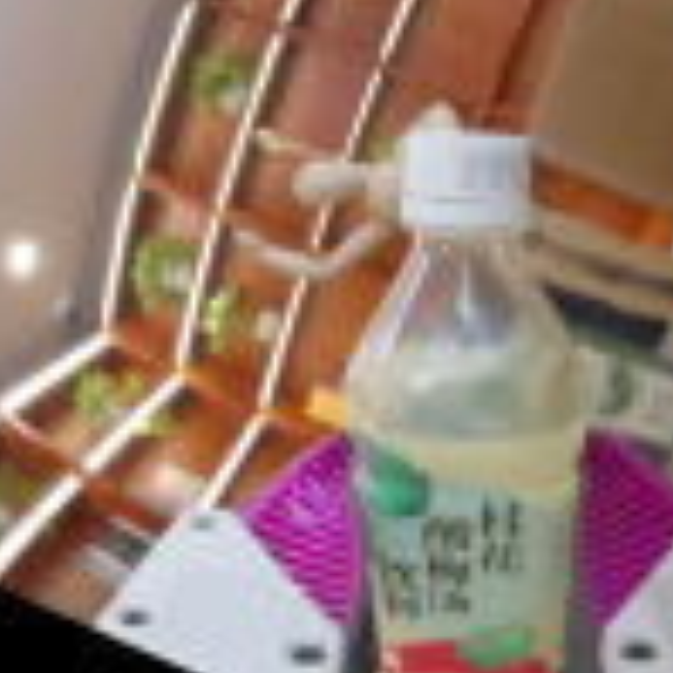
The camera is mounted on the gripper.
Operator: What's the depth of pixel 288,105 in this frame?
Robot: About 2.36 m
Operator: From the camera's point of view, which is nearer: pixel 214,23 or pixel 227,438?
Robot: Pixel 214,23
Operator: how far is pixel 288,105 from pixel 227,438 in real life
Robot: About 1.58 m
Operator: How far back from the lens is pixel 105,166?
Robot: About 2.51 m
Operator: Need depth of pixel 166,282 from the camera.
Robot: About 2.64 m
